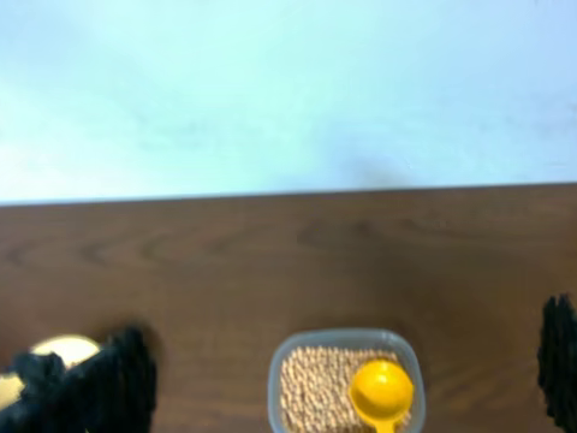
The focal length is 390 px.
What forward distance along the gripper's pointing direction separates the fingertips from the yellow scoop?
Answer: The yellow scoop: 23.6 cm.
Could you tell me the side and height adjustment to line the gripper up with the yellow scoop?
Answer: Move 5.3 cm to the right and 27.3 cm down.
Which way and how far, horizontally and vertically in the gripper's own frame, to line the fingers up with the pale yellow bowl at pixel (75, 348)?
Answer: In the end effector's frame, pointing the fingers straight at the pale yellow bowl at pixel (75, 348) calls for a shift of 28.2 cm to the left and 23.7 cm down.
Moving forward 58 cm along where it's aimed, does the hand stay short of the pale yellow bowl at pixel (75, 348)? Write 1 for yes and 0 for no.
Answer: 0
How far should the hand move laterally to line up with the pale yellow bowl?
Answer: Roughly 28.2 cm to the left for the pale yellow bowl.
